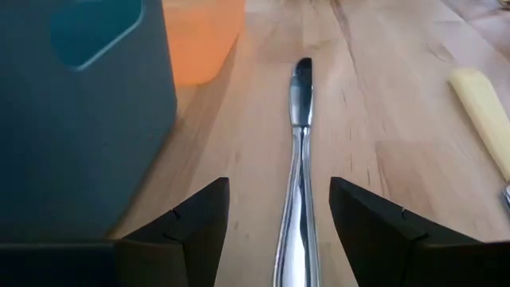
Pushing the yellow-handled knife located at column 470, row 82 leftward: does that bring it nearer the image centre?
yes
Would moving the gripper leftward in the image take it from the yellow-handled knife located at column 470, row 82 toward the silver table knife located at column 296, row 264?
yes
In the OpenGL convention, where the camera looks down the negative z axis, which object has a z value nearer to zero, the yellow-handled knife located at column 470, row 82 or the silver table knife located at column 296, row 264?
the silver table knife
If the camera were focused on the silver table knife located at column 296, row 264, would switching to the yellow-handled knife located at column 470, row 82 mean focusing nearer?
no
